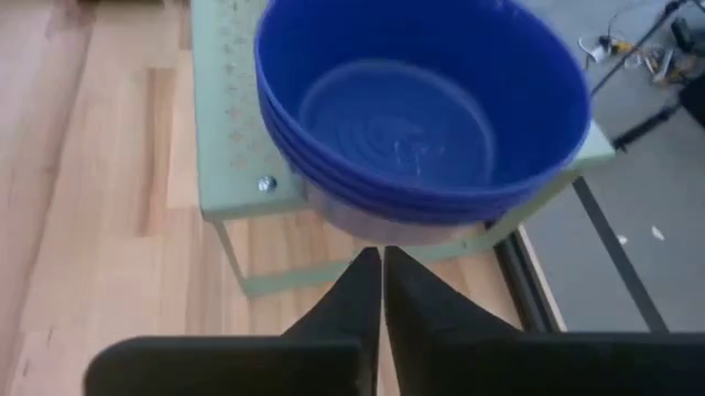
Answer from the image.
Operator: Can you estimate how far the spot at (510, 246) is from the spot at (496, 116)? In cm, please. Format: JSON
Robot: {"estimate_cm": 18.5}
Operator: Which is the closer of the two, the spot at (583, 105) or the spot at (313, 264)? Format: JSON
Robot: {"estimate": "spot at (583, 105)"}
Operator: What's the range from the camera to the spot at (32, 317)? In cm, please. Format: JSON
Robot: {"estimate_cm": 26.1}
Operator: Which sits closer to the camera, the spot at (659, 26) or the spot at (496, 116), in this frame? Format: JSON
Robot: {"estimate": "spot at (496, 116)"}
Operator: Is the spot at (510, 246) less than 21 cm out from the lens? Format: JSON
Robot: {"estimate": false}
